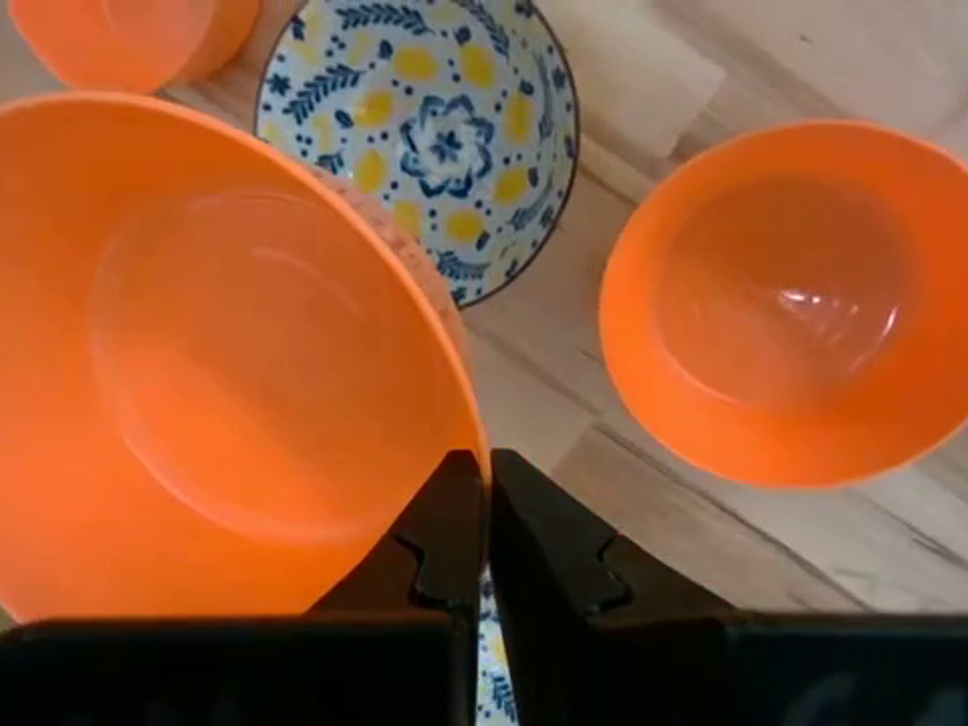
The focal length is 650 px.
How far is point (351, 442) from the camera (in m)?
0.152
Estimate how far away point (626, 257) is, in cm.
22.5
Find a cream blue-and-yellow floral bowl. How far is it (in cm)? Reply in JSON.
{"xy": [420, 99], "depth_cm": 25.7}
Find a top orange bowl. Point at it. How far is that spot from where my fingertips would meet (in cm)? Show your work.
Where the fingertips would meet: at (492, 475), depth ≈ 10.9 cm
Top orange bowl: at (813, 285), depth ≈ 23.8 cm
Ahead = object depth − fingertip depth = 23.8 − 10.9 = 12.9 cm
Right of the fingertips ≈ 13.1 cm
Down from the fingertips ≈ -4.8 cm
Distance = √(ahead² + right² + down²) = √(12.9² + 13.1² + (-4.8)²) = 19.0 cm
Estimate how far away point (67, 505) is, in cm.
14.8
